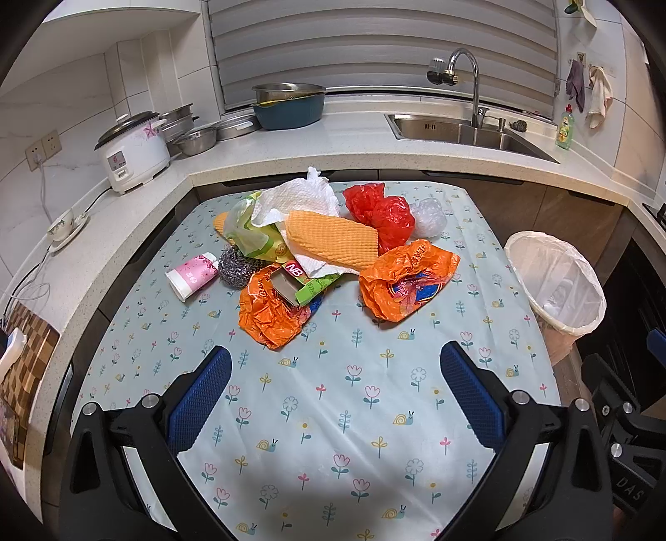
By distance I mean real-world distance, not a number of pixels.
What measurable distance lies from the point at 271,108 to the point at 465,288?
806mm

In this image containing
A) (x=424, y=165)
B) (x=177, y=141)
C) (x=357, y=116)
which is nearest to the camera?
(x=424, y=165)

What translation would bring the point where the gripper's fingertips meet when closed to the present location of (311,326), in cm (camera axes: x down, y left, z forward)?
(3.3, 2.6, 17.0)

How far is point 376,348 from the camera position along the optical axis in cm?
27.0

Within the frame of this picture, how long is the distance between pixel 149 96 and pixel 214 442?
4.459ft

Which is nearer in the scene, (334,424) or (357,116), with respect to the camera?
(334,424)

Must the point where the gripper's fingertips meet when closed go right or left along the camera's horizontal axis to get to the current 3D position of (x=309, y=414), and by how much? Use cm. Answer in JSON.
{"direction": "left", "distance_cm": 2.4}

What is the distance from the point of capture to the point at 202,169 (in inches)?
23.44

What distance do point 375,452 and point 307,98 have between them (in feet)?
3.027

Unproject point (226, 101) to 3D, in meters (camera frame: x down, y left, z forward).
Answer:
(-0.807, 0.515, 0.958)

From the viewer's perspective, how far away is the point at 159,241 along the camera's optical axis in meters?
0.489

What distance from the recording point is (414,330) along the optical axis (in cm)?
28.0

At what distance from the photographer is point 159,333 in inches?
12.11

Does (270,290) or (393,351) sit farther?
(270,290)

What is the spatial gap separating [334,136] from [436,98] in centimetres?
60.1

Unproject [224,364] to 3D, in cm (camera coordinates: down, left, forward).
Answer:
(4.3, 4.9, 10.2)

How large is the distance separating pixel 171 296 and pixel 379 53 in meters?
1.131

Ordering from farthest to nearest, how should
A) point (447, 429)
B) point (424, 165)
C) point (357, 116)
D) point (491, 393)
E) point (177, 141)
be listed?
point (357, 116) → point (177, 141) → point (424, 165) → point (447, 429) → point (491, 393)

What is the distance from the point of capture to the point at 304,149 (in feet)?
1.941

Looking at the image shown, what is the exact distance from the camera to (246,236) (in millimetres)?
306

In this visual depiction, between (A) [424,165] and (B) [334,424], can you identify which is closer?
(B) [334,424]

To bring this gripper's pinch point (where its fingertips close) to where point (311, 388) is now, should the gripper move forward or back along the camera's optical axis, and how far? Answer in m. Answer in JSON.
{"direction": "forward", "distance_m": 0.113}

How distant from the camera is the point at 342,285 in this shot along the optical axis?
0.342 metres

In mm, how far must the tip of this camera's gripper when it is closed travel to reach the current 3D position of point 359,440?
143

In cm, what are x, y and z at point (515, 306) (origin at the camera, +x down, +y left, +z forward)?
(5.0, -24.3, 27.8)

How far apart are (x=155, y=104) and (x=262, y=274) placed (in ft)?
3.939

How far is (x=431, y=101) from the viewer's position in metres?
0.869
